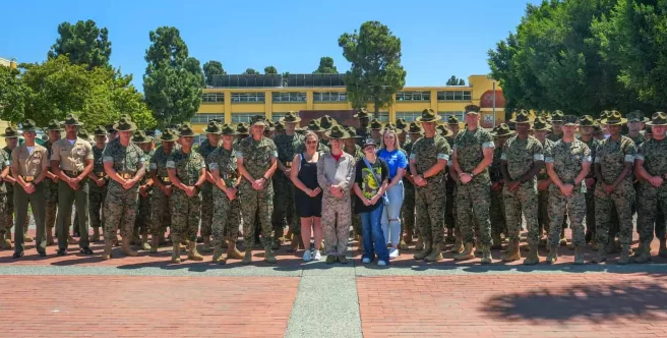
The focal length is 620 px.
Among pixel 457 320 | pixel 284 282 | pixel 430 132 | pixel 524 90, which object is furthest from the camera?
pixel 524 90

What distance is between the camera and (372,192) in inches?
347

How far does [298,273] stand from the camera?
824cm

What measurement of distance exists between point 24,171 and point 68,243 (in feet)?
5.54

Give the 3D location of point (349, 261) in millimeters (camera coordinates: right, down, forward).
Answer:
(232, 1352, 9096)

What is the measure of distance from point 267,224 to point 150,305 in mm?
2742

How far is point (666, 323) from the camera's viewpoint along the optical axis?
227 inches

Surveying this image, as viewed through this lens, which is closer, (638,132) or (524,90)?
(638,132)

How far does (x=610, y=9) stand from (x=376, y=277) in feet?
68.2

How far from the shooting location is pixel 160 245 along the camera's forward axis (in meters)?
10.9

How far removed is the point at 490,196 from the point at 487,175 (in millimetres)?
700

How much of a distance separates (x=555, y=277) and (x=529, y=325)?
2274 mm

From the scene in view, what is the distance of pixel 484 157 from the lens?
8.65 meters

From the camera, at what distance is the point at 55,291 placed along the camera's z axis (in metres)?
7.31

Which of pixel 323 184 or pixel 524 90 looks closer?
pixel 323 184

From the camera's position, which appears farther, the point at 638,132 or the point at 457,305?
the point at 638,132

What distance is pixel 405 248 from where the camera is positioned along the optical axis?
406 inches

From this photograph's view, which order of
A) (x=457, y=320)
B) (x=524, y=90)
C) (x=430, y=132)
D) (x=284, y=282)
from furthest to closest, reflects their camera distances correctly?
(x=524, y=90), (x=430, y=132), (x=284, y=282), (x=457, y=320)

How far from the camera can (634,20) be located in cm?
1848

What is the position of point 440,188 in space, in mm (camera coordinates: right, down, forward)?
(1572, 291, 9059)

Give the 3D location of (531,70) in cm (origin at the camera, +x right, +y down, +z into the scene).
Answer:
(1089, -540, 3404)

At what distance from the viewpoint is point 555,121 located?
31.5ft

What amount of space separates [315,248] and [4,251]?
5236 mm
